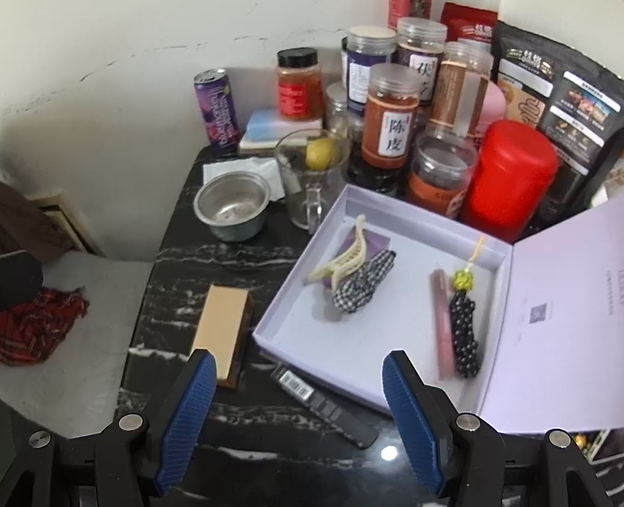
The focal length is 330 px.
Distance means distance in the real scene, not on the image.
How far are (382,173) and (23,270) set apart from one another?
0.373 m

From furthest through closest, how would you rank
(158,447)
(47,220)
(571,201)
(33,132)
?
(47,220) > (33,132) > (571,201) > (158,447)

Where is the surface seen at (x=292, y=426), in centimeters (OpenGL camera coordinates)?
(-1.8, -16.9, -29.6)

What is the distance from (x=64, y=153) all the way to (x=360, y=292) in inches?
27.97

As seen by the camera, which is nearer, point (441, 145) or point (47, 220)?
point (441, 145)

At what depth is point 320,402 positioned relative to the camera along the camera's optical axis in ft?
0.938

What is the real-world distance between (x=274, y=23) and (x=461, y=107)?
0.969 ft

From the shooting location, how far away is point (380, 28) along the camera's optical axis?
1.092ft

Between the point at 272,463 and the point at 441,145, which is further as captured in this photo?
the point at 441,145

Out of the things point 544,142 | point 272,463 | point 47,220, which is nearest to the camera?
point 272,463

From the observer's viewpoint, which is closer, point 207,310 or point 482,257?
point 207,310

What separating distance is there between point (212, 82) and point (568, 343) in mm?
536

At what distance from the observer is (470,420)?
74 millimetres

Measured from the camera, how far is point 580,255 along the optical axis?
238 millimetres

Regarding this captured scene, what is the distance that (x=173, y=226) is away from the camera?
0.456 meters

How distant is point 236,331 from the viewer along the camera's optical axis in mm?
318

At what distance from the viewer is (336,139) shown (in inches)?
18.66

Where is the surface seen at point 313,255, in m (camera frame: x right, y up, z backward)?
(0.002, -0.002, -0.377)

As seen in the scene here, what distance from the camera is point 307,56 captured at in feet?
1.333

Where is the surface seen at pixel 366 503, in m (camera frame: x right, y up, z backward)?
(0.054, -0.233, -0.246)

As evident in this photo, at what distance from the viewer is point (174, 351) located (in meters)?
0.344

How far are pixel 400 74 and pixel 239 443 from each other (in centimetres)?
41.6

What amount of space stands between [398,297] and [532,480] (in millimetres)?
319
